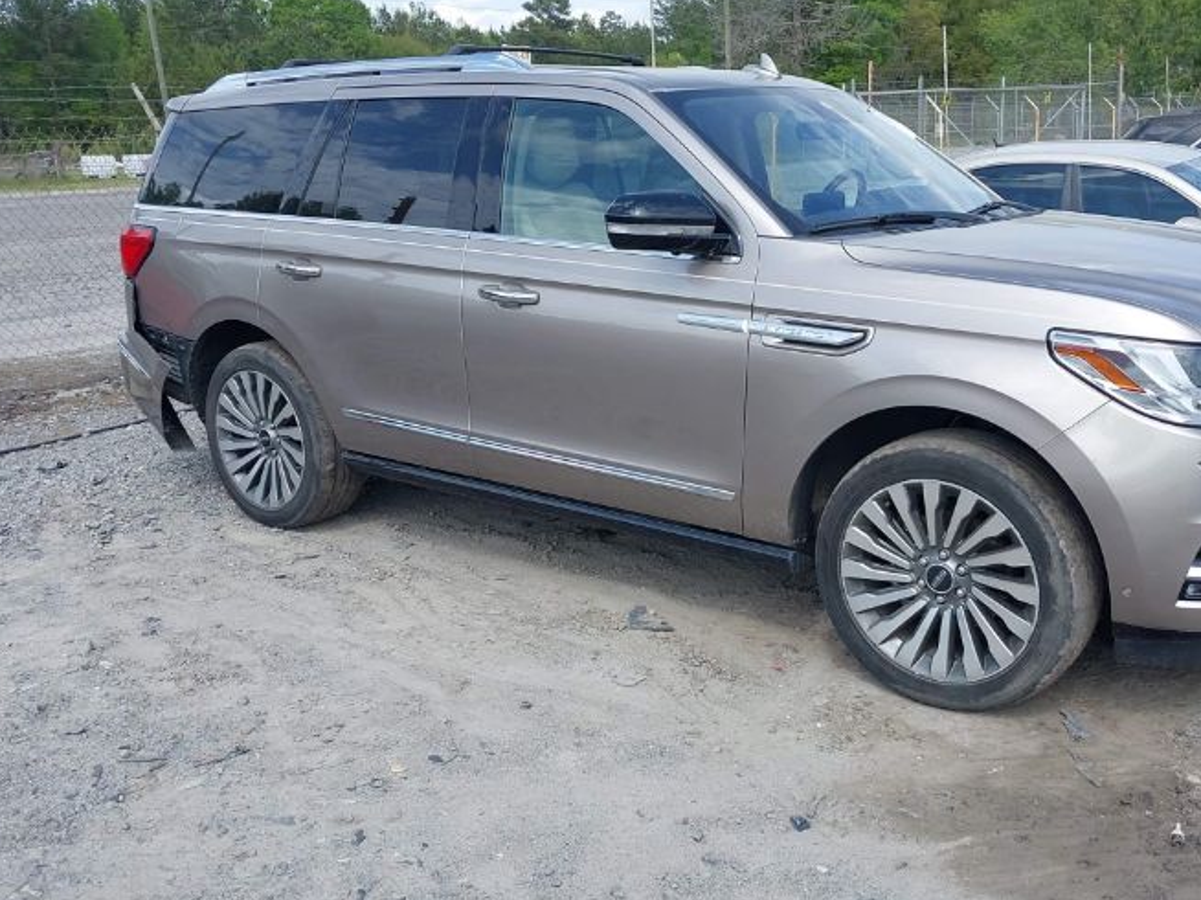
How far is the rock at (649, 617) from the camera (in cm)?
518.0
